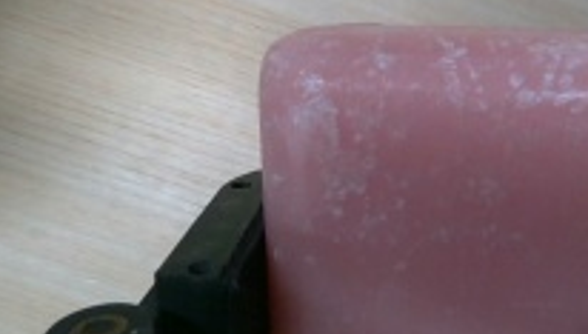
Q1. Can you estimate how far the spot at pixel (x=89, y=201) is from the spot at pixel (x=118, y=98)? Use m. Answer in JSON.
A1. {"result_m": 0.026}

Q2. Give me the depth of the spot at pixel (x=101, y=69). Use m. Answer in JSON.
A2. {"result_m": 0.149}

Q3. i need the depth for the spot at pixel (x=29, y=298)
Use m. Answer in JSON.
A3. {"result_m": 0.166}

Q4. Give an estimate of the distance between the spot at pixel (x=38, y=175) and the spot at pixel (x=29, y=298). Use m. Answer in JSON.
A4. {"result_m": 0.032}

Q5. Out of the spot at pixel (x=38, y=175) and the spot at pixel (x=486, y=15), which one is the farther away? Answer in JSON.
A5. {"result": "spot at pixel (x=38, y=175)"}

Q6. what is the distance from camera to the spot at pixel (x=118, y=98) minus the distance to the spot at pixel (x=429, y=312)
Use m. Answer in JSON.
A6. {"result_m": 0.076}

